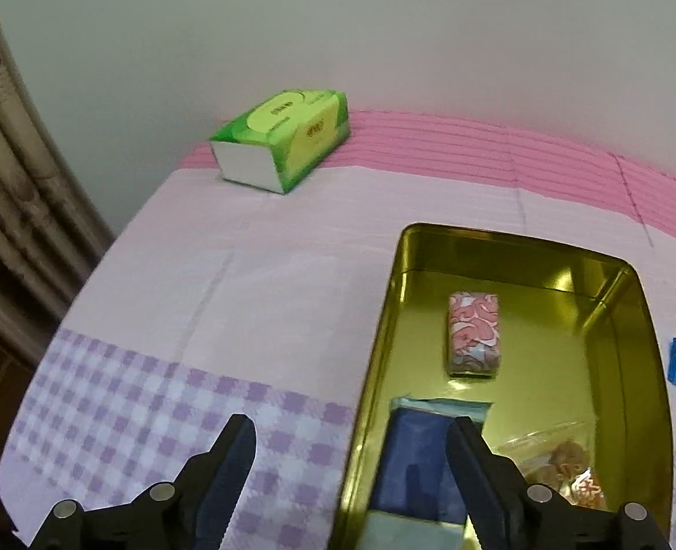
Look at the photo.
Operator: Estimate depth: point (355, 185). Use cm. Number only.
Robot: 35.0
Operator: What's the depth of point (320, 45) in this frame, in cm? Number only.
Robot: 40.5
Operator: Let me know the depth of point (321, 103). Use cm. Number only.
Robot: 35.9
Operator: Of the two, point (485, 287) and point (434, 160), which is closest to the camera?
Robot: point (485, 287)
